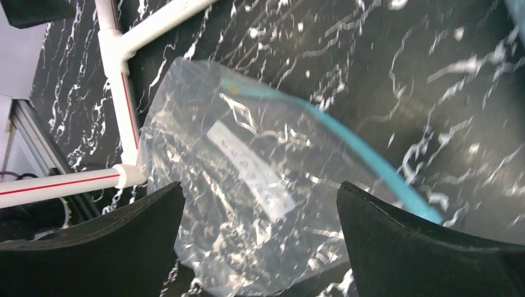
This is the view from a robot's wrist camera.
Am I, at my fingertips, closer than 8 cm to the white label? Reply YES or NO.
NO

